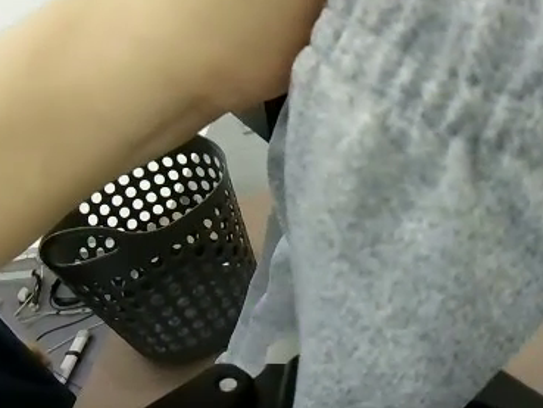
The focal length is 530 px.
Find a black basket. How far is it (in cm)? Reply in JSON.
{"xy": [153, 252], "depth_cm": 50.7}
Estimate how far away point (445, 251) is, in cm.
6.2
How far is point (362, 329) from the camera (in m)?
0.068
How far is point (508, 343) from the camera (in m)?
0.063
